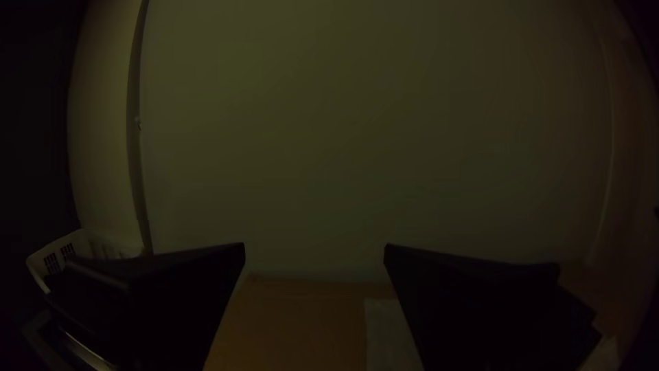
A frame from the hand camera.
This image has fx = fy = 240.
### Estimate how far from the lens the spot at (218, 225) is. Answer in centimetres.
58.3

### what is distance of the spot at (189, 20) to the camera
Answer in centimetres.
46.2

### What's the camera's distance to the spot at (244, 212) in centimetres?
56.5

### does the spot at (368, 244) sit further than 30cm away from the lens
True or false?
True

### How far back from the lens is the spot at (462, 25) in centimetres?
40.2

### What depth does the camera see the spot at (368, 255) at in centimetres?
55.6

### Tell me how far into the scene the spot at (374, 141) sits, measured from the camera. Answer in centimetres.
49.6

